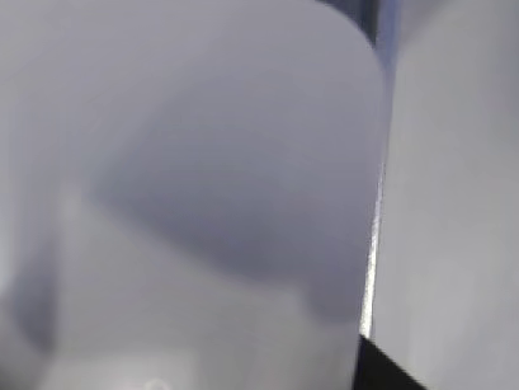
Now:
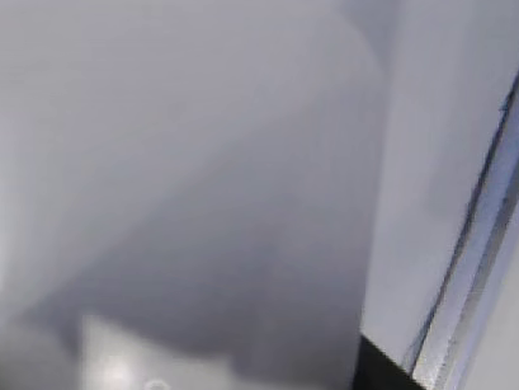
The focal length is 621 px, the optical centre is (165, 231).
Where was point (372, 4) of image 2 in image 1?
out of view
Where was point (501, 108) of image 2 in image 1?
out of view
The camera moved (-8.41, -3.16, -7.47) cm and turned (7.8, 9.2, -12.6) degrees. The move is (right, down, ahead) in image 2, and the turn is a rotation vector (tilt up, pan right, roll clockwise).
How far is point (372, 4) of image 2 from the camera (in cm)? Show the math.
Match in image 1: out of view, so can't triangulate
Depth by eye ~ 20.7 cm
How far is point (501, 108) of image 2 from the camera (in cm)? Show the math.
Match in image 1: out of view, so can't triangulate
Depth by eye ~ 21.5 cm
